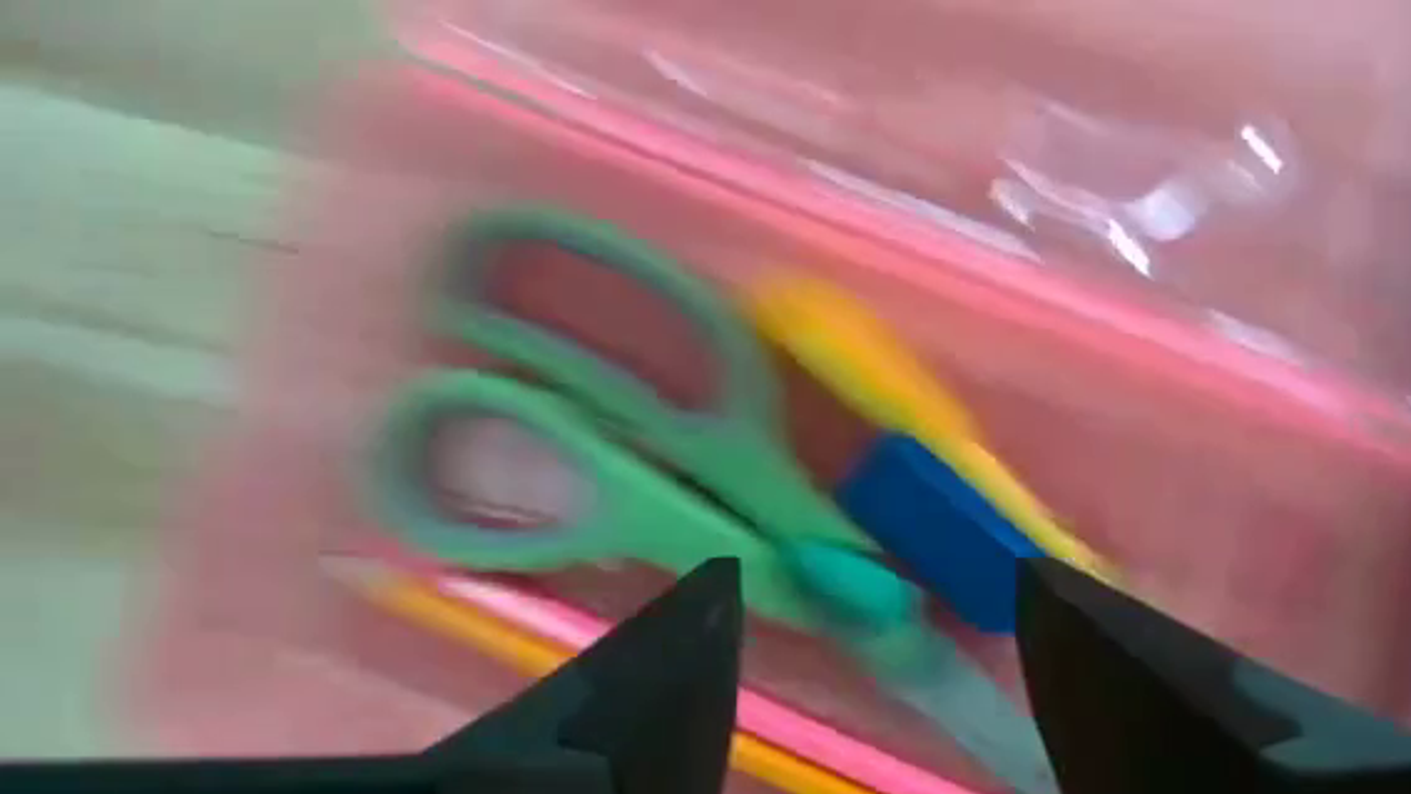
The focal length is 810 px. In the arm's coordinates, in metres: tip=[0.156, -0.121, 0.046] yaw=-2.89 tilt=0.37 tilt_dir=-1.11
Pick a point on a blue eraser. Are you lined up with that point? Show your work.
Blue eraser: at (941, 528)
Going straight down, the gripper lands at: (886, 545)
Offset right in the image ≈ 0.010 m
Offset up in the image ≈ 0.004 m
Image right, in the arm's axes = (cos(yaw), sin(yaw)) = (cos(-2.89), sin(-2.89)) = (-0.969, -0.249)
Image up, in the arm's axes = (-sin(yaw), cos(yaw)) = (0.249, -0.969)
Move = offset right × image right + offset up × image up = 0.010 × (-0.969, -0.249) + 0.004 × (0.249, -0.969) = (-0.009, -0.006) m
Goal = tip + move = (0.156, -0.121) + (-0.009, -0.006) = (0.147, -0.127) m
Distance to move = √((-0.009)² + (-0.006)²) = 0.011 m
Lined up (within 0.02 m)? 0.011 < 0.02, so yes
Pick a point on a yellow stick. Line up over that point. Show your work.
Yellow stick: at (857, 362)
Going straight down, the gripper lands at: (886, 545)
Offset right in the image ≈ -0.006 m
Offset up in the image ≈ 0.036 m
Image right, in the arm's axes = (cos(yaw), sin(yaw)) = (cos(-2.89), sin(-2.89)) = (-0.969, -0.249)
Image up, in the arm's axes = (-sin(yaw), cos(yaw)) = (0.249, -0.969)
Move = offset right × image right + offset up × image up = -0.006 × (-0.969, -0.249) + 0.036 × (0.249, -0.969) = (0.015, -0.033) m
Goal = tip + move = (0.156, -0.121) + (0.015, -0.033) = (0.171, -0.154) m
Distance to move = √(0.015² + (-0.033)²) = 0.036 m
Lined up already (within 0.02 m)? 0.036 ≥ 0.02, so no
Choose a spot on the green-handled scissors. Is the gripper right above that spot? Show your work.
Green-handled scissors: at (586, 474)
Going straight down, the gripper lands at: (886, 545)
Offset right in the image ≈ -0.062 m
Offset up in the image ≈ 0.013 m
Image right, in the arm's axes = (cos(yaw), sin(yaw)) = (cos(-2.89), sin(-2.89)) = (-0.969, -0.249)
Image up, in the arm's axes = (-sin(yaw), cos(yaw)) = (0.249, -0.969)
Move = offset right × image right + offset up × image up = -0.062 × (-0.969, -0.249) + 0.013 × (0.249, -0.969) = (0.063, 0.003) m
Goal = tip + move = (0.156, -0.121) + (0.063, 0.003) = (0.219, -0.118) m
Distance to move = √(0.063² + 0.003²) = 0.063 m
Lined up (within 0.02 m)? 0.063 ≥ 0.02, so no
